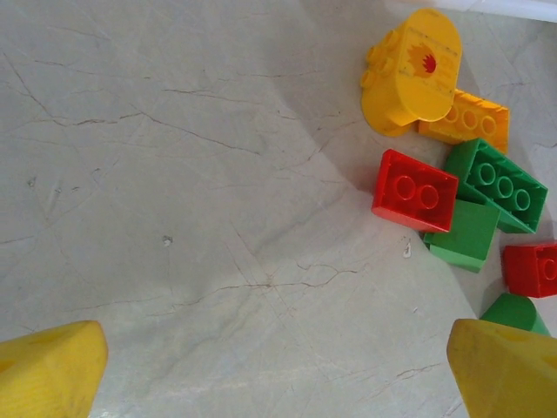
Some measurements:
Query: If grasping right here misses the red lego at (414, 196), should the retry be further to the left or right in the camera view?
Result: Right.
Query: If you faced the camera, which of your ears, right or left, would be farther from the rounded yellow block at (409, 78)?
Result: Right.
